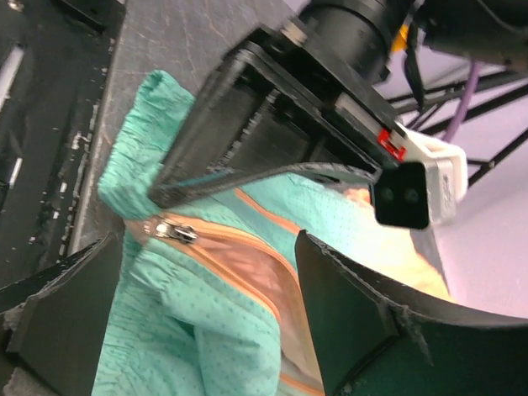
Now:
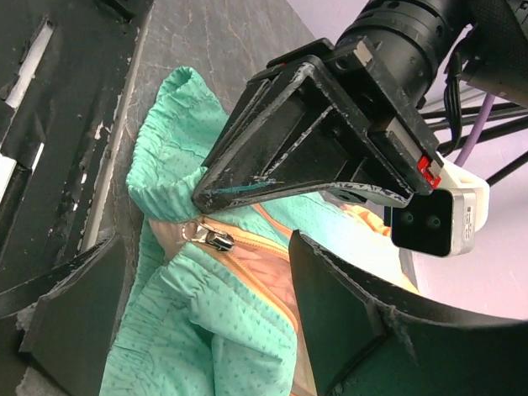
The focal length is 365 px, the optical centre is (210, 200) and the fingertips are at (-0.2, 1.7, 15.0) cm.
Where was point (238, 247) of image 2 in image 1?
[204, 239]
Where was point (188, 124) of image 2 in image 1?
[168, 126]
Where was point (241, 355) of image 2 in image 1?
[220, 343]
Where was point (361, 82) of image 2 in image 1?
[306, 63]
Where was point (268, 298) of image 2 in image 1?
[240, 286]
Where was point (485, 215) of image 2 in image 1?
[465, 183]
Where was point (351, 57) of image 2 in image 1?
[283, 39]
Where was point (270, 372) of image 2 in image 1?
[250, 358]
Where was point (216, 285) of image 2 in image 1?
[185, 277]
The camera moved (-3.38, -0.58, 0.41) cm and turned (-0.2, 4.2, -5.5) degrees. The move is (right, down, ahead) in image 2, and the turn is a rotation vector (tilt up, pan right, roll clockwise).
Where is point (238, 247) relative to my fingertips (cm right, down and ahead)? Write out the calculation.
Match in image 1: (204, 239)
Lens distortion: small
With the camera's turn undone = (204, 239) rotated by (0.2, -4.2, 5.5) degrees = (174, 236)
Disparity in x = 174 - 238 = -64 px
Pixels from centre = 174 - 210 = -36 px
Depth = (focal length * move right - pixels from centre * move ahead) / disparity = (365 * (-3.38) - (-36) * 0.41) / (-64) = (-1233.7 - (-14.76)) / (-64) = -1218.94 / (-64) = 19.0 cm
Right of the camera = (x - centre x) * depth / focal length = (238 - 210) * 19.0 / 365 = 1.5 cm
Down from the camera = (y - centre y) * depth / focal length = (247 - 200) * 19.0 / 365 = 2.4 cm
From the fingertips = (right, down, depth) - fingertips = (1.5, 2.4, 19.0) - (-0.2, 1.7, 15.0) = (1.7, 0.7, 4.0) cm
Would the fingertips close on that exact spot? no
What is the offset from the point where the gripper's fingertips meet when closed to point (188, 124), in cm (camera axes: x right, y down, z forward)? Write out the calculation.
Match in image 1: (168, 126)
Lens distortion: small
With the camera's turn undone = (168, 126) rotated by (0.2, -4.2, 5.5) degrees = (148, 119)
Disparity in x = 148 - 188 = -40 px
Pixels from centre = 148 - 210 = -62 px
Depth = (focal length * move right - pixels from centre * move ahead) / disparity = (365 * (-3.38) - (-62) * 0.41) / (-40) = (-1233.7 - (-25.42)) / (-40) = -1208.28 / (-40) = 30.2 cm
Right of the camera = (x - centre x) * depth / focal length = (188 - 210) * 30.2 / 365 = -1.8 cm
Down from the camera = (y - centre y) * depth / focal length = (124 - 200) * 30.2 / 365 = -6.3 cm
From the fingertips = (right, down, depth) - fingertips = (-1.8, -6.3, 30.2) - (-0.2, 1.7, 15.0) = (-1.6, -8.0, 15.2) cm
Would the fingertips close on that exact spot? no
